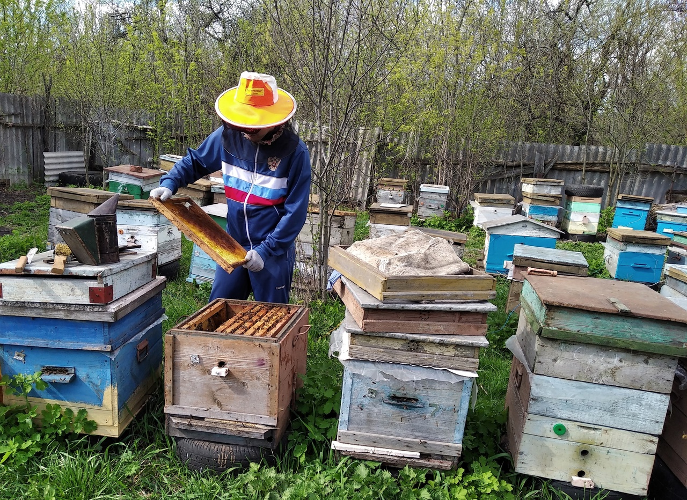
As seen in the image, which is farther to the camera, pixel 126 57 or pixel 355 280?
pixel 126 57

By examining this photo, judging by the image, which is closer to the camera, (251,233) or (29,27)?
(251,233)

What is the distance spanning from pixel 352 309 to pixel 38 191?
9.82 metres

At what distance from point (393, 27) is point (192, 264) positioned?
3325mm

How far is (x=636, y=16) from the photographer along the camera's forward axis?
10422mm

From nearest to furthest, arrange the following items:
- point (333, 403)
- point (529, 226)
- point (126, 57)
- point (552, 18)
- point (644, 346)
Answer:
1. point (644, 346)
2. point (333, 403)
3. point (529, 226)
4. point (126, 57)
5. point (552, 18)

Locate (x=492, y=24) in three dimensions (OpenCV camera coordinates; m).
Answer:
(3.34, -5.05, 10.89)

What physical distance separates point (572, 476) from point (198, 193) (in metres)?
5.02

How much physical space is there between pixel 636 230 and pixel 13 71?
1237 cm

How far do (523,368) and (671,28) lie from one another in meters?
12.3

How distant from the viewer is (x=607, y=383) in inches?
87.3

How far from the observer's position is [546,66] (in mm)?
14117

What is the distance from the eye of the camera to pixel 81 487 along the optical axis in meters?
2.21

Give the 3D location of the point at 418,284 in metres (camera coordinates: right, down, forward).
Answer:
(0.35, 0.16, 2.25)

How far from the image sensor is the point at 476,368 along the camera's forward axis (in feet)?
7.38

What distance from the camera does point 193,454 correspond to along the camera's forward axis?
2355mm

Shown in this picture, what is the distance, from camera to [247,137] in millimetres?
2846

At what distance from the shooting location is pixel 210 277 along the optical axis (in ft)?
15.8

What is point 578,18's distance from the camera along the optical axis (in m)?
14.1

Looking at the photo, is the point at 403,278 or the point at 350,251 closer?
the point at 403,278

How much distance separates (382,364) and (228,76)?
9.36 m

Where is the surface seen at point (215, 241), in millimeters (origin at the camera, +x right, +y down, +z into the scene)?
(-662, -43, 2510)

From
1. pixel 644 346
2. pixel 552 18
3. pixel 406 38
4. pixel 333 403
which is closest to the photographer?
pixel 644 346
